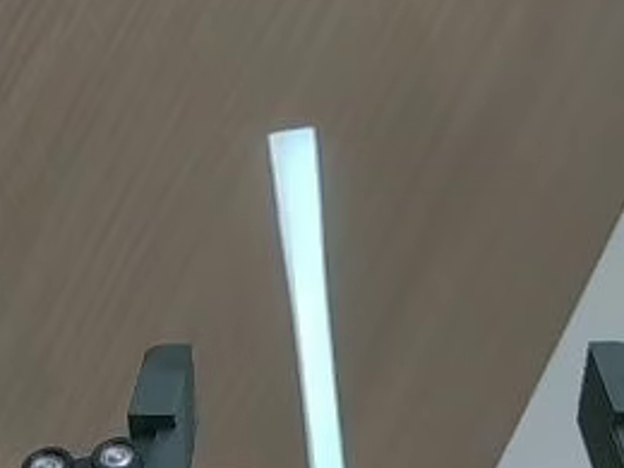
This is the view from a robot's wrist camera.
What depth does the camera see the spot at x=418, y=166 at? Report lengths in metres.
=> Somewhere near 0.486 metres.
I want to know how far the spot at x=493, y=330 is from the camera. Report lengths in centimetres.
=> It's 63.7 centimetres away.
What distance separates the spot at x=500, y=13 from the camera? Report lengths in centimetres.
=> I'd say 48.7 centimetres.
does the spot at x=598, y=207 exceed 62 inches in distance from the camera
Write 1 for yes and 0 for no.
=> 0
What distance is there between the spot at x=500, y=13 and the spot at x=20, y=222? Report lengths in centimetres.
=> Close to 28.4 centimetres.
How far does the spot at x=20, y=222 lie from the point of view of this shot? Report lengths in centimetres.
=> Close to 31.2 centimetres.
